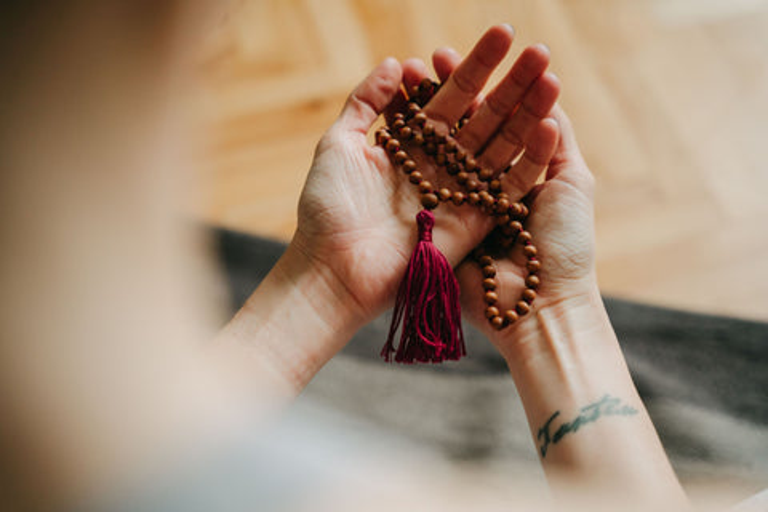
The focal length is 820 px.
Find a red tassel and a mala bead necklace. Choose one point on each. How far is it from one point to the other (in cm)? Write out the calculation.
Red tassel: at (426, 306), depth ≈ 45.9 cm
Mala bead necklace: at (428, 264), depth ≈ 45.7 cm
Gap across the image ≈ 2.3 cm
Depth gap = 45.9 - 45.7 = 0.2 cm
Total distance = sqrt(gap across the image^2 + depth gap^2) = sqrt(2.3^2 + 0.2^2) = 2.3 cm
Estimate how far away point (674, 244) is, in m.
0.633
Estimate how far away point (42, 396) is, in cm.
24.3
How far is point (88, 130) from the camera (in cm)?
22.7
